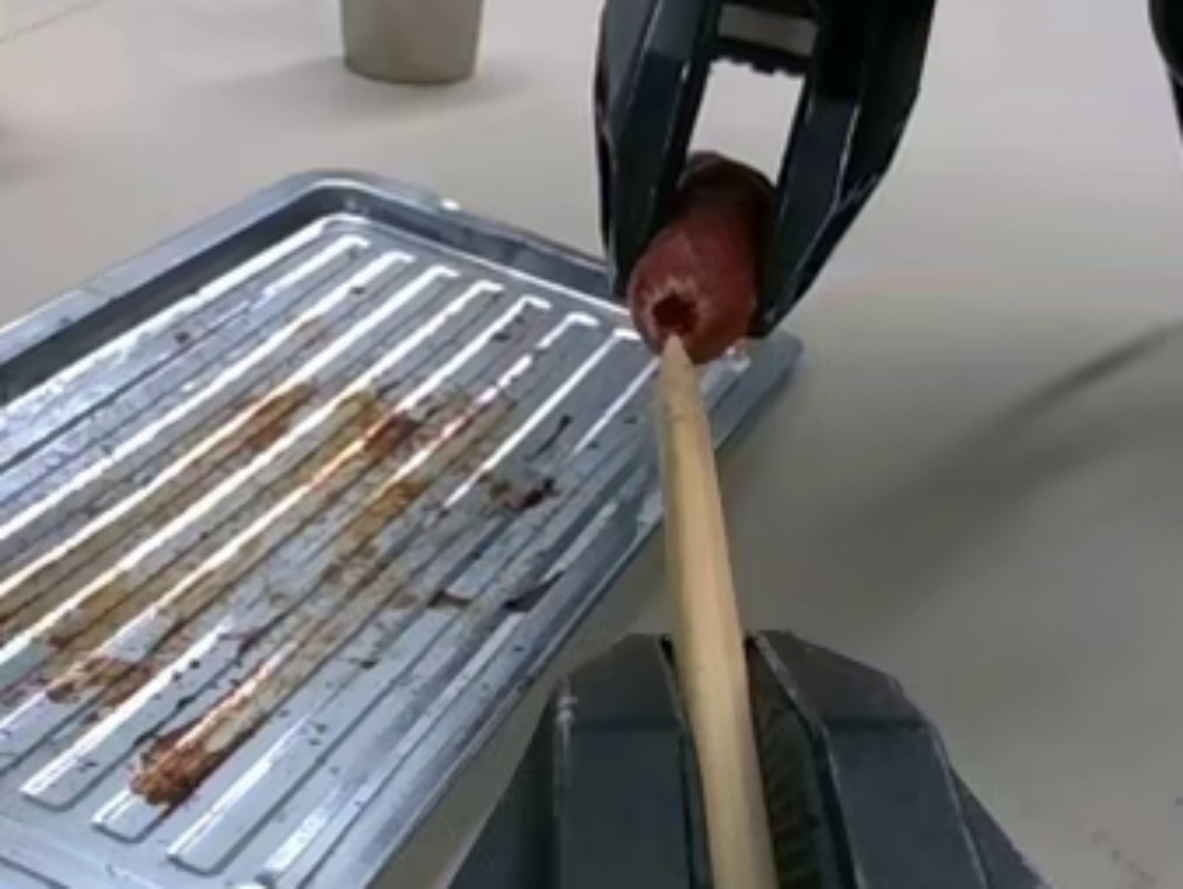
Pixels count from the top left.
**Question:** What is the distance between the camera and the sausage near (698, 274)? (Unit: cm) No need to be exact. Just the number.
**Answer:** 19

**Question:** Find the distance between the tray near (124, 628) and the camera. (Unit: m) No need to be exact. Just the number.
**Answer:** 0.23

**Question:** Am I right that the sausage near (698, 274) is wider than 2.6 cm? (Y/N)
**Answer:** N.

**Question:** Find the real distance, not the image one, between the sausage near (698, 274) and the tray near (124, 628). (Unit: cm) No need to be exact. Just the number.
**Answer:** 11

